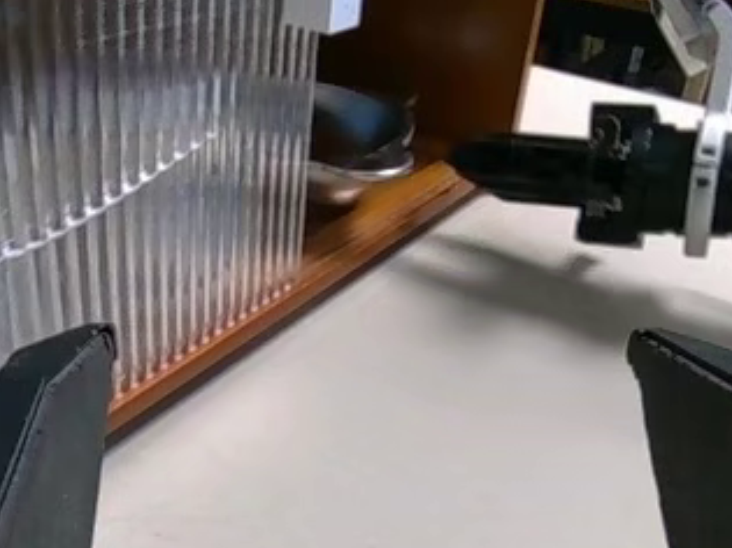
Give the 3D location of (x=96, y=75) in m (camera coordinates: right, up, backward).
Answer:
(-0.076, 0.056, -0.258)

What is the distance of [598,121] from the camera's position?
1.459 ft

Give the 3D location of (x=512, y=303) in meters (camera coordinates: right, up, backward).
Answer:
(0.069, -0.014, -0.439)

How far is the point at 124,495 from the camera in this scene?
0.956 feet

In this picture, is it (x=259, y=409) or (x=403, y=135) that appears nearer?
(x=259, y=409)

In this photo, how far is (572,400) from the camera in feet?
1.21

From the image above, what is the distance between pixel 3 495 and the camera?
0.07 metres

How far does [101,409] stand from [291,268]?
11.22 inches

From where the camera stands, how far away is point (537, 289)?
45.4 centimetres

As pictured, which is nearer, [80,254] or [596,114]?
[80,254]

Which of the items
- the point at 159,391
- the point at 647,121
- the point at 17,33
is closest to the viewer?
the point at 17,33

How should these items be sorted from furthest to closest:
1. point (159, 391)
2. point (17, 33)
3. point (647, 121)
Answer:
point (647, 121), point (159, 391), point (17, 33)

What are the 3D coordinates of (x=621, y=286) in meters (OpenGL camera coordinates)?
(0.127, -0.007, -0.465)

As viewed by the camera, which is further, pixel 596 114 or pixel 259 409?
pixel 596 114

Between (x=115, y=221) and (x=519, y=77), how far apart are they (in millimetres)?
330

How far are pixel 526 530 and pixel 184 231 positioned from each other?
5.98 inches

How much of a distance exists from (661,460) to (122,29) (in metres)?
0.21

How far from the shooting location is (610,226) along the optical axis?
45.0cm

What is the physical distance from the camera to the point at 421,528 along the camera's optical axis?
0.964 ft

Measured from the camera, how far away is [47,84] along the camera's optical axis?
0.799ft

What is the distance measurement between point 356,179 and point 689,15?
0.18 metres

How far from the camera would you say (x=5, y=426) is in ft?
0.26
